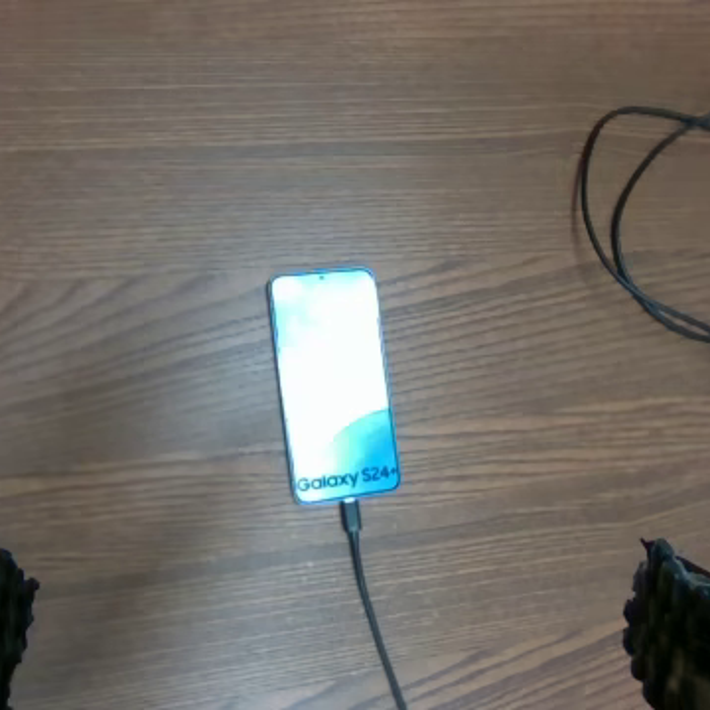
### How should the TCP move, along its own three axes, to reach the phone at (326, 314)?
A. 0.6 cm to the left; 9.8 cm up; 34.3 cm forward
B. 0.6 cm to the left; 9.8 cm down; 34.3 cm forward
B.

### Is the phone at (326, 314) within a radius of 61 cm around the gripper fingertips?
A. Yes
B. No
A.

